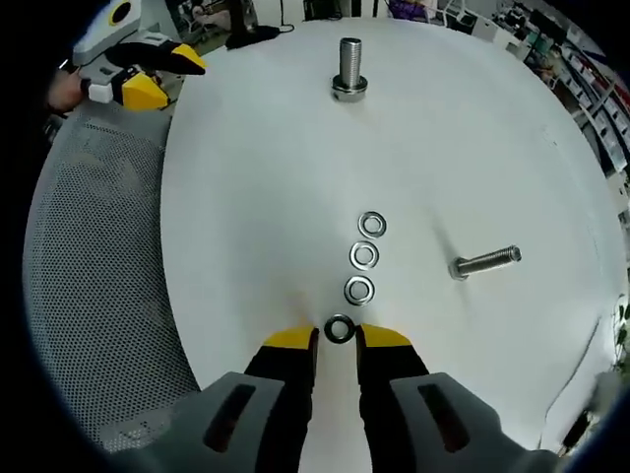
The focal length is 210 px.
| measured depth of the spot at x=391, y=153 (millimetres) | 160 |
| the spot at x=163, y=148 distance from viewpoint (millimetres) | 186 |
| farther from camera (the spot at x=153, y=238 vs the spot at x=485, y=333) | spot at x=153, y=238 |
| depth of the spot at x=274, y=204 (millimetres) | 150 |
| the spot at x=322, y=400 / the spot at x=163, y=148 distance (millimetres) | 315 |
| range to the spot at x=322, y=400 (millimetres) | 110 |
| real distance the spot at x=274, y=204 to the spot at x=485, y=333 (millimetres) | 196 |
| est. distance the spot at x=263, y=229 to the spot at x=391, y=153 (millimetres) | 120 |
